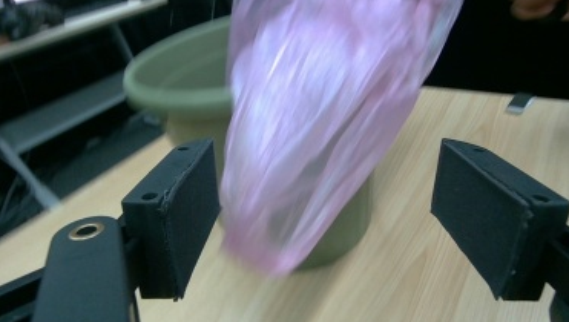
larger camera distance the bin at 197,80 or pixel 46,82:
Pixel 46,82
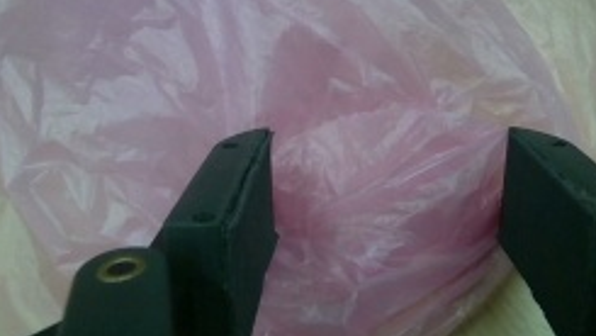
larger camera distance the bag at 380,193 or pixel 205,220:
The bag at 380,193
